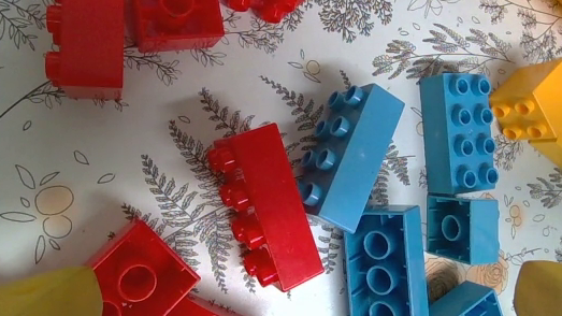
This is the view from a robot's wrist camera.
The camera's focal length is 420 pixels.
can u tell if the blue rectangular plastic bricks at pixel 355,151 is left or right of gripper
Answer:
right
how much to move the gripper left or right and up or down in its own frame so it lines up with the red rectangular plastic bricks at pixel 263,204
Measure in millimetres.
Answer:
left 16 millimetres, down 24 millimetres
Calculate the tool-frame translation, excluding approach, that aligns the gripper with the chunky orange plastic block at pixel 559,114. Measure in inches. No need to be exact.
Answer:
right 6 inches, down 1 inch
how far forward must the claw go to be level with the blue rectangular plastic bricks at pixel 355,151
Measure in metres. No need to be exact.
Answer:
approx. 0.09 metres
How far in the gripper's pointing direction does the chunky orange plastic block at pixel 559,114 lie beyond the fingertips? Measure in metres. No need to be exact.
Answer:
approx. 0.15 metres
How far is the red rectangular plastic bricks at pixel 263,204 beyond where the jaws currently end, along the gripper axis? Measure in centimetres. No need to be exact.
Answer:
approx. 6 centimetres
